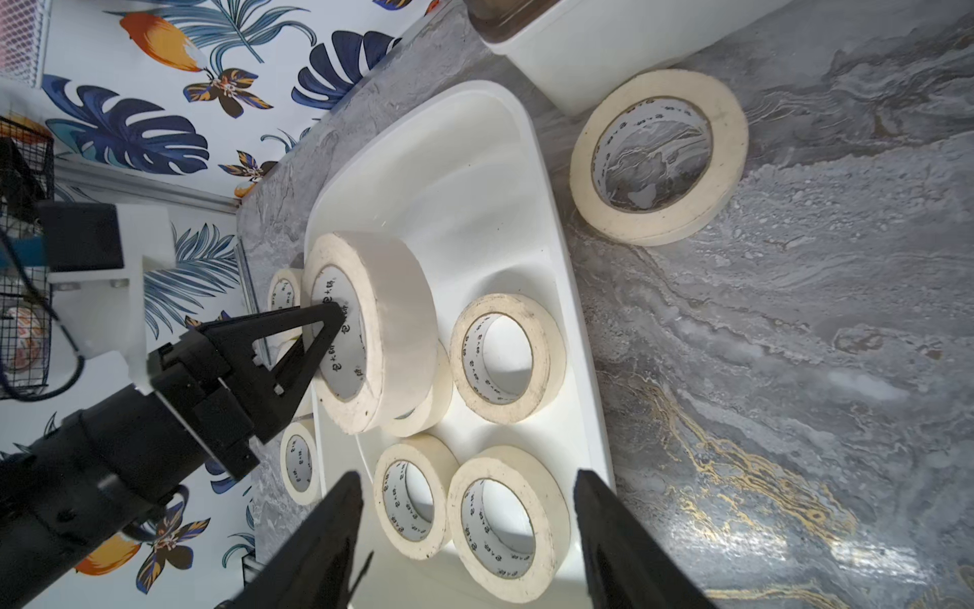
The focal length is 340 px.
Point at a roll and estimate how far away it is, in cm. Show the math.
Pixel: (671, 115)
Edge pixels: (588, 121), (732, 193)
Size in the image = √((732 - 588)² + (193 - 121)²) = 161 px
Actual size ≈ 11.8 cm
Distance from the camera = focal length · actual size / size in the image = 340 · 11.8 / 161 = 24.9 cm
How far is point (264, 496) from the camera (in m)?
0.69
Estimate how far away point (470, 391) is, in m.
0.34
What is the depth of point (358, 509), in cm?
9.3
